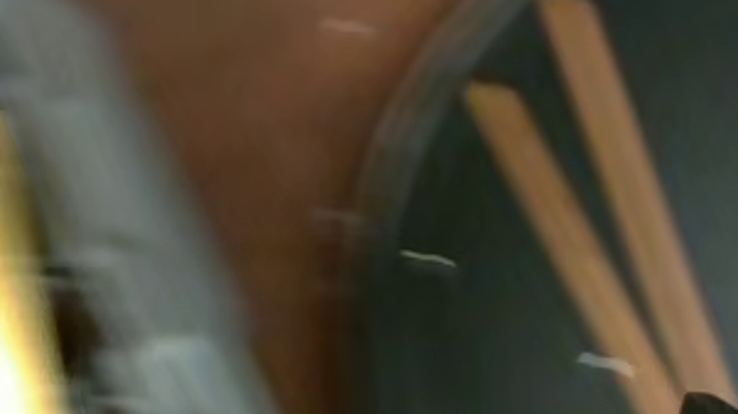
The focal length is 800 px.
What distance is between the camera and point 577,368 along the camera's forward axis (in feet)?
1.035

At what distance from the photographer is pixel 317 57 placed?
34.5cm

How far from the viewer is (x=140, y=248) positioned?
10.53 inches

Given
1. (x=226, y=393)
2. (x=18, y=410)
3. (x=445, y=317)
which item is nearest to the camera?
(x=18, y=410)

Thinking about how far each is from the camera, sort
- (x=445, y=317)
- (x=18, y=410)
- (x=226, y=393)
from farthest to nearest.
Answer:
(x=445, y=317) → (x=226, y=393) → (x=18, y=410)

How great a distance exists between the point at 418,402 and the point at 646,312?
94 millimetres

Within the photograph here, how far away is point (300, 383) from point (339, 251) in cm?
5.7

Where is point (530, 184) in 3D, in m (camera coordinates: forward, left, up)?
(0.322, -0.064, 0.009)

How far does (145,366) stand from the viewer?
0.777 feet

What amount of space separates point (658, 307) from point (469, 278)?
0.235 ft

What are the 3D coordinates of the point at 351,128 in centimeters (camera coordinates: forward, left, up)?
(33.9, 0.8, 3.4)

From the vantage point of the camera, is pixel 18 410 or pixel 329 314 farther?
pixel 329 314

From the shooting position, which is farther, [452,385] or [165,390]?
[452,385]

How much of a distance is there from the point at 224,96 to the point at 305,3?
5.5 centimetres

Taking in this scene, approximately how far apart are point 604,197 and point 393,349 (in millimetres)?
102

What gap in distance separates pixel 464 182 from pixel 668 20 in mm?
104

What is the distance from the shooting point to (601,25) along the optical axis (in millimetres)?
324

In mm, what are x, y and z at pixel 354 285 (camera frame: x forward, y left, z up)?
(328, 7, -32)

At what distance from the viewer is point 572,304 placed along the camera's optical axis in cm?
31.7

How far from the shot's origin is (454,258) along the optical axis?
324mm

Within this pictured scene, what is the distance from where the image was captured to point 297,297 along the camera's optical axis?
335 mm

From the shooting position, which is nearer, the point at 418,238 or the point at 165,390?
the point at 165,390

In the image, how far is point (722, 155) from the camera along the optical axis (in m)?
0.315
